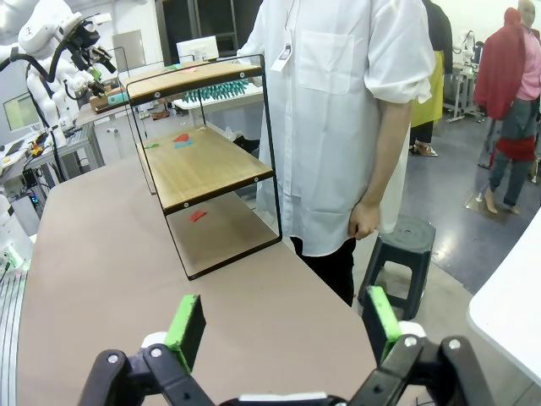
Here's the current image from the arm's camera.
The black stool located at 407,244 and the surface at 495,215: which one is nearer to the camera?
The black stool located at 407,244.
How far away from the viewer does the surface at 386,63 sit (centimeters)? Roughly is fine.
50 centimeters.
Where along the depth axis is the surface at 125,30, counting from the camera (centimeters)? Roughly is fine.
509 centimeters.
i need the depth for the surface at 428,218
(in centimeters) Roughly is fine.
190 centimeters.
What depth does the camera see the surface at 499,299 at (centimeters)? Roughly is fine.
42 centimeters.
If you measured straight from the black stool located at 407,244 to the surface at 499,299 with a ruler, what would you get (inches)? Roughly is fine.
31 inches.
